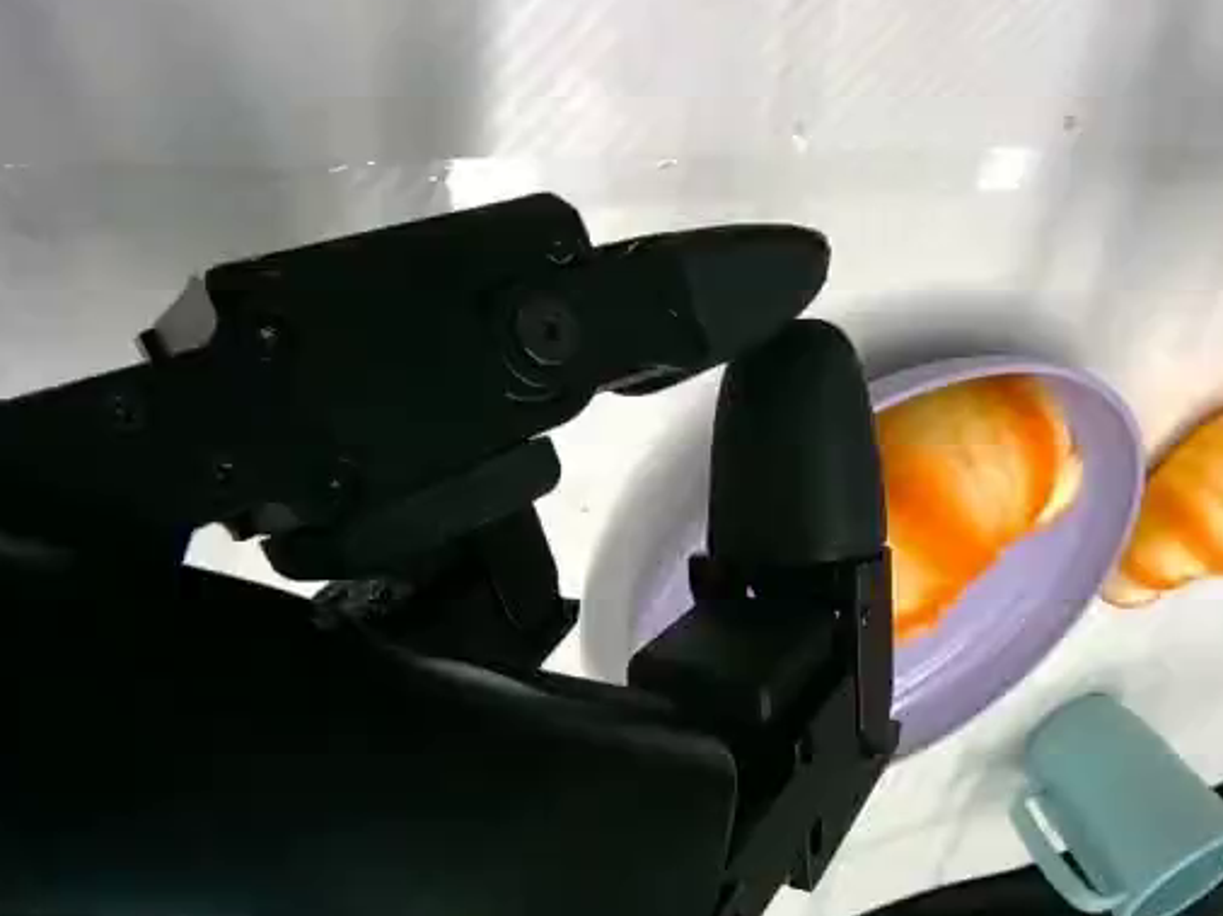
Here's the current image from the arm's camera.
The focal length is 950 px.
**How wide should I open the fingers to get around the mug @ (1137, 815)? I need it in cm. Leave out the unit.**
11.3

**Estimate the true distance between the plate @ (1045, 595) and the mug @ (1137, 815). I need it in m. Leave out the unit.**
0.144

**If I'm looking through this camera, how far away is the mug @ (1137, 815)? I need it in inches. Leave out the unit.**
17.4

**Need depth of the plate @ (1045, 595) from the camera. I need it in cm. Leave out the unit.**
37.2

